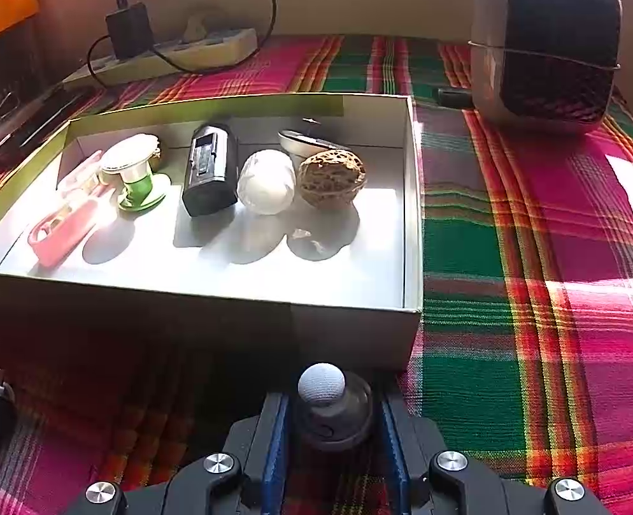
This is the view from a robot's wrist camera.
Identify whichever of the spot at pixel column 573, row 194 and the plaid cloth at column 619, row 309 lies farther from the camera. Answer in JSON.

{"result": "spot at pixel column 573, row 194"}

What depth would a depth sensor at the camera report for the spot at pixel column 262, row 65? [centimetres] Answer in JSON.

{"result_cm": 37.0}

what's the real distance the plaid cloth at column 619, row 309 to the small fan heater at column 549, row 48
[centimetres] Answer in JSON.

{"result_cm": 17.4}

Depth estimate for the spot at pixel column 63, row 372, please. [centimetres] Answer in JSON.

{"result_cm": 13.8}

What is the true 3D distance from the spot at pixel column 572, row 424 to the spot at pixel column 391, row 188? [centimetres] Answer in JSON.

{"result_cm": 14.2}

In this image, which is closer: the small fan heater at column 549, row 48 or the spot at pixel column 190, row 4? Answer in JSON.

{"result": "small fan heater at column 549, row 48"}

